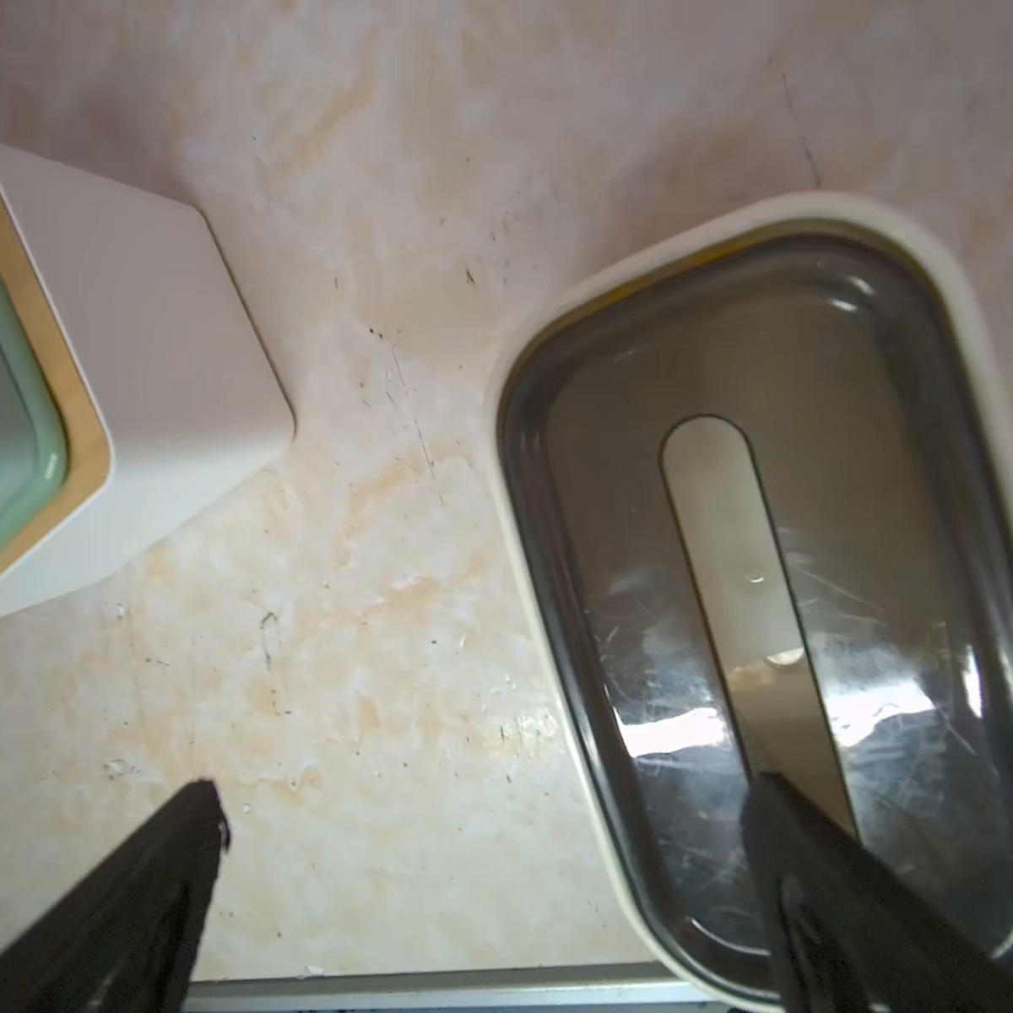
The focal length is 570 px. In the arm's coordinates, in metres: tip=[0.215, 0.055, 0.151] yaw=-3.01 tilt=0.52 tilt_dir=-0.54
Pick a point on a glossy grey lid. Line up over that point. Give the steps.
Glossy grey lid: at (620, 526)
Spot straight below the gripper: (587, 642)
Gap right in the image ≈ 0.007 m
Gap up in the image ≈ 0.033 m
Image right, in the arm's axes = (cos(yaw), sin(yaw)) = (cos(-3.01), sin(-3.01)) = (-0.991, -0.131)
Image up, in the arm's axes = (-sin(yaw), cos(yaw)) = (0.131, -0.991)
Move = gap right × image right + gap up × image up = 0.007 × (-0.991, -0.131) + 0.033 × (0.131, -0.991) = (-0.003, -0.034) m
Target = tip + move = (0.215, 0.055) + (-0.003, -0.034) = (0.212, 0.021) m
Length of the move = √((-0.003)² + (-0.034)²) = 0.034 m
Already lined up (within 0.02 m)? 0.034 ≥ 0.02, so no
